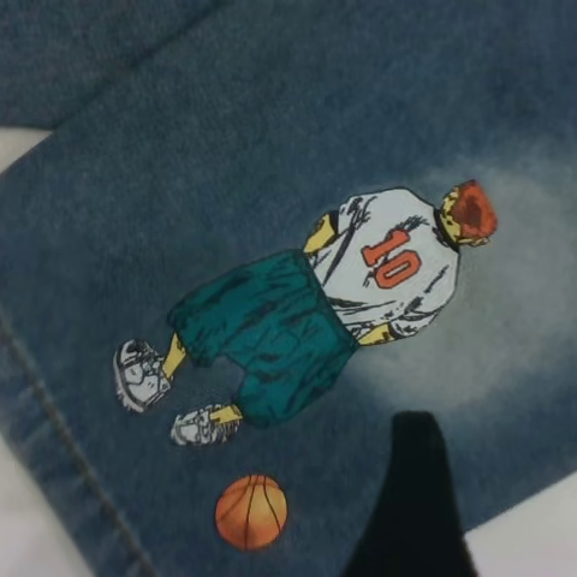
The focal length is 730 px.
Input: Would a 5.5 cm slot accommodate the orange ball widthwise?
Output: Yes.
